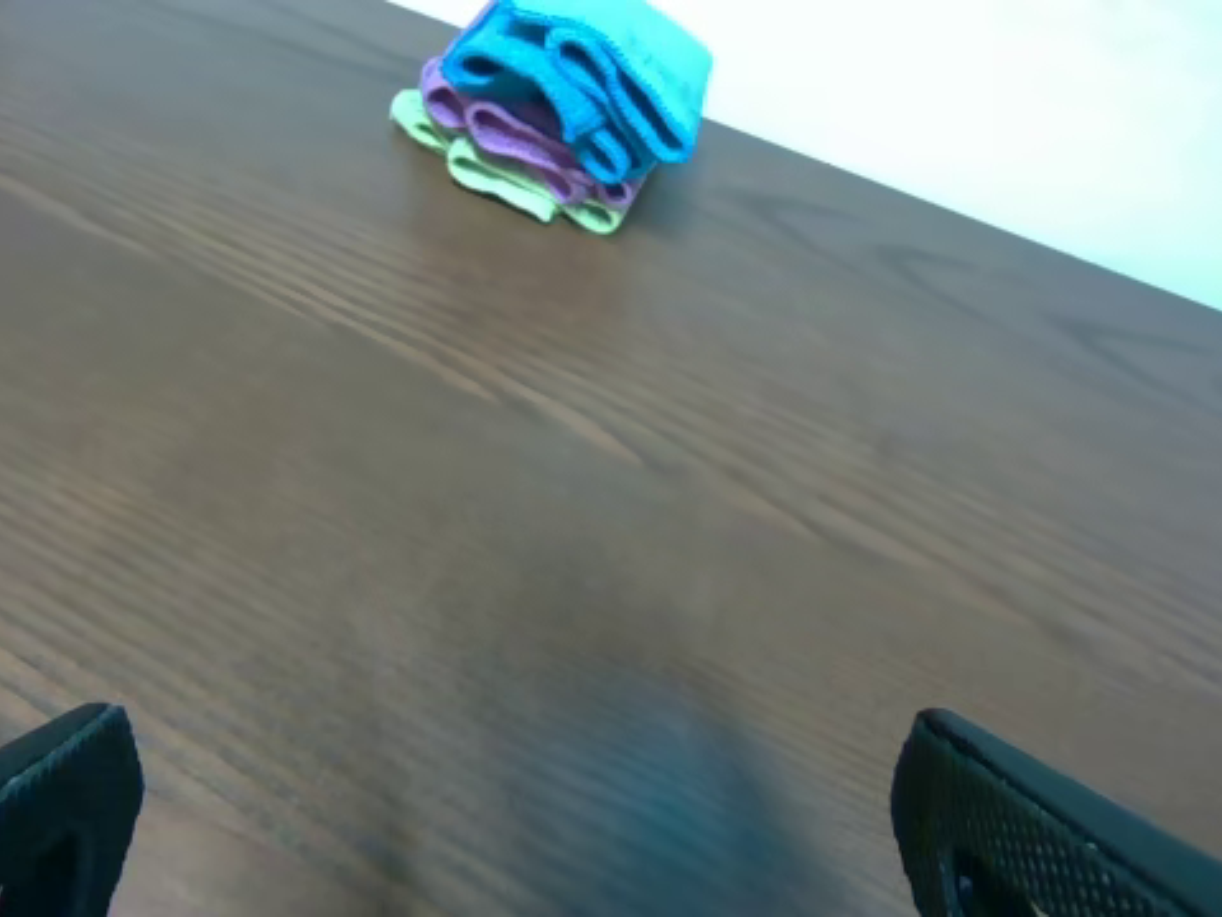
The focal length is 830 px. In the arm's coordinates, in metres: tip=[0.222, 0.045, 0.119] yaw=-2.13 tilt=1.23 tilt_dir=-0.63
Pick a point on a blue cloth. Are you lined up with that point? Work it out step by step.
Blue cloth: at (596, 54)
Where the gripper would land, going straight down: below the picture
Offset right in the picture ~ 0.043 m
Offset up in the picture ~ 0.324 m
Picture right, in the arm's axes = (cos(yaw), sin(yaw)) = (cos(-2.13), sin(-2.13)) = (-0.531, -0.848)
Picture up, in the arm's axes = (-sin(yaw), cos(yaw)) = (0.848, -0.531)
Move = offset right * picture right + offset up * picture up = 0.043 * (-0.531, -0.848) + 0.324 * (0.848, -0.531) = (0.252, -0.209) m
Target = tip + move = (0.222, 0.045) + (0.252, -0.209) = (0.474, -0.164) m
Distance to move = sqrt(0.252**2 + (-0.209)**2) = 0.327 m
Lined up (within 0.02 m)? 0.327 >= 0.02, so no
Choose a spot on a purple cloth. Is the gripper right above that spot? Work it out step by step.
Purple cloth: at (518, 131)
Where the gripper would land, going straight down: below the picture
Offset right in the picture ~ 0.020 m
Offset up in the picture ~ 0.351 m
Picture right, in the arm's axes = (cos(yaw), sin(yaw)) = (cos(-2.13), sin(-2.13)) = (-0.531, -0.848)
Picture up, in the arm's axes = (-sin(yaw), cos(yaw)) = (0.848, -0.531)
Move = offset right * picture right + offset up * picture up = 0.020 * (-0.531, -0.848) + 0.351 * (0.848, -0.531) = (0.287, -0.203) m
Target = tip + move = (0.222, 0.045) + (0.287, -0.203) = (0.509, -0.158) m
Distance to move = sqrt(0.287**2 + (-0.203)**2) = 0.352 m
Lined up (within 0.02 m)? 0.352 >= 0.02, so no
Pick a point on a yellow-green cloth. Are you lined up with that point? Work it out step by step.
Yellow-green cloth: at (490, 177)
Where the gripper would land, going straight down: below the picture
Offset right in the picture ~ 0.012 m
Offset up in the picture ~ 0.358 m
Picture right, in the arm's axes = (cos(yaw), sin(yaw)) = (cos(-2.13), sin(-2.13)) = (-0.531, -0.848)
Picture up, in the arm's axes = (-sin(yaw), cos(yaw)) = (0.848, -0.531)
Move = offset right * picture right + offset up * picture up = 0.012 * (-0.531, -0.848) + 0.358 * (0.848, -0.531) = (0.297, -0.200) m
Target = tip + move = (0.222, 0.045) + (0.297, -0.200) = (0.519, -0.155) m
Distance to move = sqrt(0.297**2 + (-0.200)**2) = 0.358 m
Lined up (within 0.02 m)? 0.358 >= 0.02, so no
